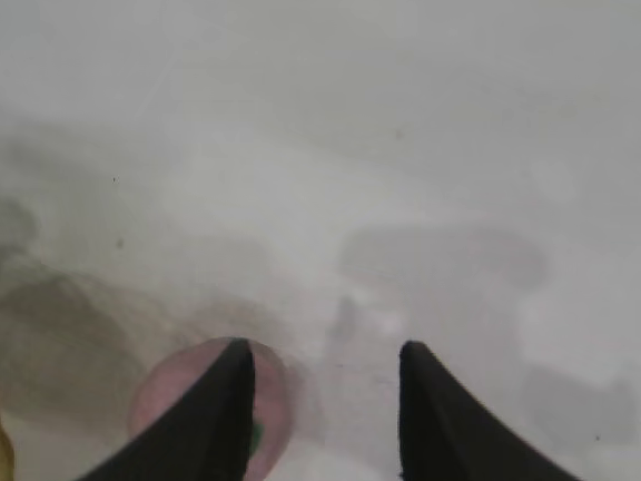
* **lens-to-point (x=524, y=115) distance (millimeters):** 249
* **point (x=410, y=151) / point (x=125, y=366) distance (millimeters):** 167
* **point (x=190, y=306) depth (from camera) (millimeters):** 270
